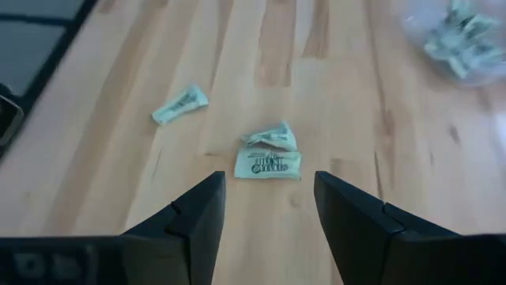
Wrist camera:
### Exercise: find the lateral displacement from the fingertips to the single packet. I need it in centimetres.
left: 8.6

### Teleop check — nudging the hand 8 cm forward, would it still be short of the single packet?
yes

